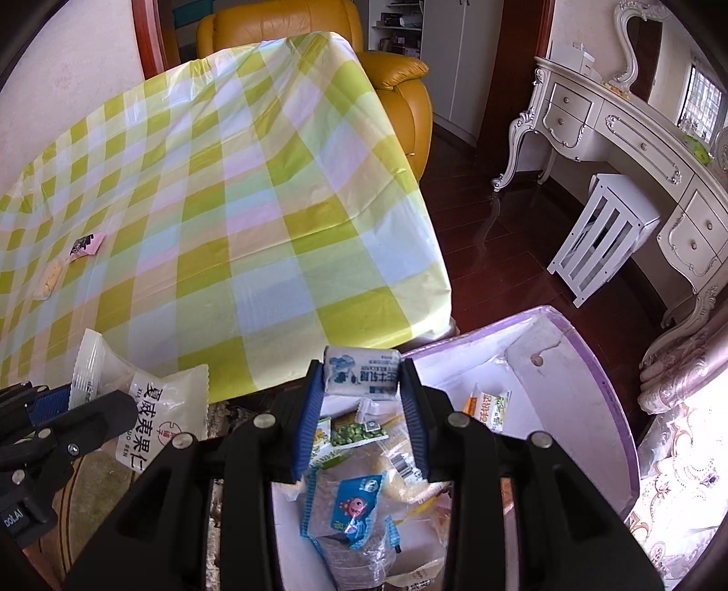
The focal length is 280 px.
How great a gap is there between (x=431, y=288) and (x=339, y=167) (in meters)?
0.15

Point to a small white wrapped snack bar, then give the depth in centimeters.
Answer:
[362,378], 11.4 centimeters

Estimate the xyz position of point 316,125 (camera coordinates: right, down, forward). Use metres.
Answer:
(-0.050, -0.191, 0.262)

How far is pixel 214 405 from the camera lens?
0.655ft

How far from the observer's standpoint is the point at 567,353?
0.736 feet

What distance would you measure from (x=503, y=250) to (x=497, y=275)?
0.16 meters

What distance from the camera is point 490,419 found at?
25.2cm

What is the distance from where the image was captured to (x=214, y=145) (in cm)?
33.5

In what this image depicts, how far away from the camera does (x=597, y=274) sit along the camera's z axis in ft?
2.53

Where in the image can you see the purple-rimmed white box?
(605,387)

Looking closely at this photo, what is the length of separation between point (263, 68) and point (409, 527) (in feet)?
2.36

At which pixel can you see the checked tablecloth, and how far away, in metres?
(255,218), 0.254 metres

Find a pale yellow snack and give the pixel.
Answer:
(49, 278)

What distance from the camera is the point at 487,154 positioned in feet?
4.45

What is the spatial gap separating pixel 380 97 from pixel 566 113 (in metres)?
0.78

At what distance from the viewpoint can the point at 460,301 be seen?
3.054ft

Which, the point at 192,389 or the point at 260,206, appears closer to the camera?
the point at 192,389

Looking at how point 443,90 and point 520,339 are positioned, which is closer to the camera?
point 520,339

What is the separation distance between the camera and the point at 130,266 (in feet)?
0.74

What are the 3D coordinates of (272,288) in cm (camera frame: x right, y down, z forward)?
(-7.0, -0.8, 20.9)
